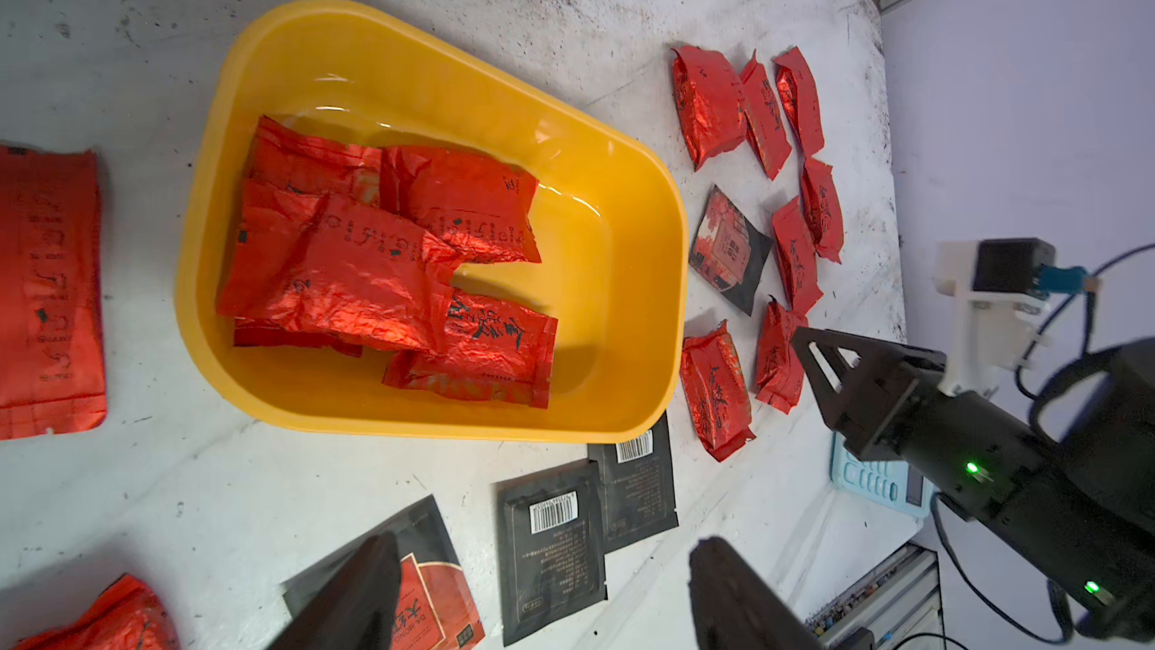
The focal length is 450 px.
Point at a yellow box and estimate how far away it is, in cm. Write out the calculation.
Pixel: (355, 78)
Opposite edges: (189, 202), (686, 250)
Apparent span = √((686 − 189)² + (250 − 202)²) = 499 px
True span ≈ 24.9 cm
Depth = focal length × true span ÷ apparent span = 450 × 24.9 ÷ 499 = 22.5 cm
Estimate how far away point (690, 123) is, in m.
0.38
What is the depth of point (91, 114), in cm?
18.9
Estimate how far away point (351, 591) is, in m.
0.08
